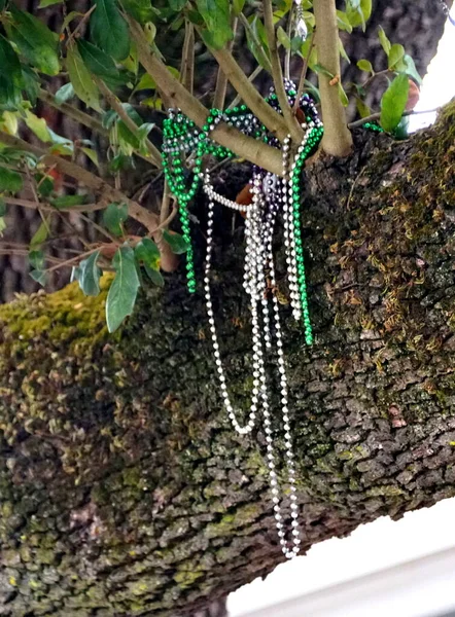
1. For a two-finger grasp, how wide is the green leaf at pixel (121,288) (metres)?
About 0.024 m.
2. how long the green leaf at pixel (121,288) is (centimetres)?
Roughly 7.6 cm at its longest.
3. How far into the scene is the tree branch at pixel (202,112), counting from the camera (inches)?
Looks like 35.4 in.
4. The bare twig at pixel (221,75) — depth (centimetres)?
Its depth is about 97.0 cm.
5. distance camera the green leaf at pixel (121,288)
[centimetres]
Approximately 84.4 cm.
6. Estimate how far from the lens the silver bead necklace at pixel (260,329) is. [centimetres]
Close to 93.0 cm.
